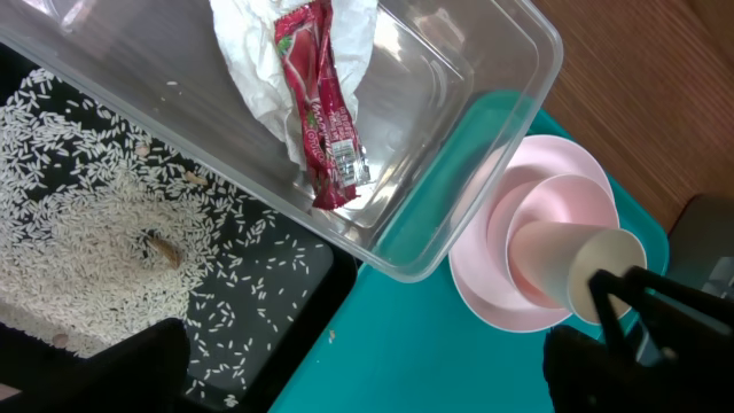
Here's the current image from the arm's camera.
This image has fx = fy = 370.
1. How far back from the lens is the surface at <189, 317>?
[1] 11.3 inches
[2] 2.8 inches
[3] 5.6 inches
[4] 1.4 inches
[1]
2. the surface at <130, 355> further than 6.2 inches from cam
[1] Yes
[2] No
[2]
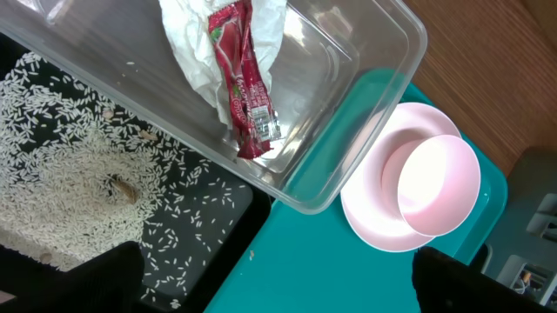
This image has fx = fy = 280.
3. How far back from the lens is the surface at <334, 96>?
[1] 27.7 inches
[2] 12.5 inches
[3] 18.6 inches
[2]
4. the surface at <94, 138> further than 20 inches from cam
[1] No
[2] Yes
[1]
